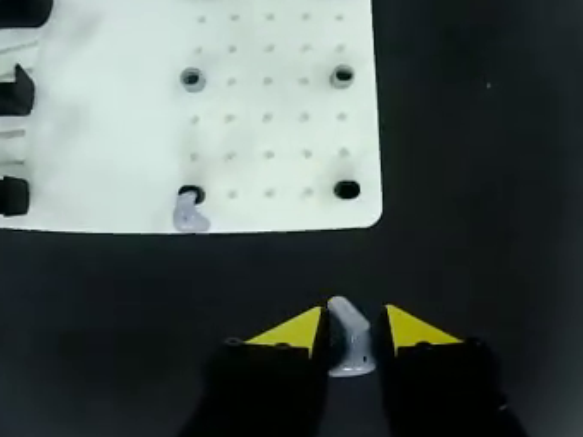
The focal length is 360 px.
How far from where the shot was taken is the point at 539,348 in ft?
0.68

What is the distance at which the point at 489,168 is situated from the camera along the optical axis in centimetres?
19.7

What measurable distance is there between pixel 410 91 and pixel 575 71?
0.483ft

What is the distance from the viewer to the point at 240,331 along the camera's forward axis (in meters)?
0.20

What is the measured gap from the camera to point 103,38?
0.587ft

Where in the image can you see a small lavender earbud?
[354,345]

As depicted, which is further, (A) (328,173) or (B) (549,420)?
(B) (549,420)

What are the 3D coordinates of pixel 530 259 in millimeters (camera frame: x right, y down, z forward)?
(156, 31, 202)

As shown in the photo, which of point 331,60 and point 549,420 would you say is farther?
point 549,420

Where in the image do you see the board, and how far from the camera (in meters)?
(96,107), 0.182 meters

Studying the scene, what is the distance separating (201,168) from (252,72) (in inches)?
2.27

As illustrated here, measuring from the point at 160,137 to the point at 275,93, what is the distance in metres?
0.07

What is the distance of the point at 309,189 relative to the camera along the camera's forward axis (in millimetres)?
188

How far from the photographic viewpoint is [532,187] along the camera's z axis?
0.652 feet

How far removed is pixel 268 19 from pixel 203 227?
118 mm

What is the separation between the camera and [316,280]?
0.20m

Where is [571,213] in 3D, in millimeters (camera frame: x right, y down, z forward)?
(196, 1, 201)

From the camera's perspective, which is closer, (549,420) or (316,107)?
(316,107)

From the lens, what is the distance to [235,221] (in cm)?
18.8
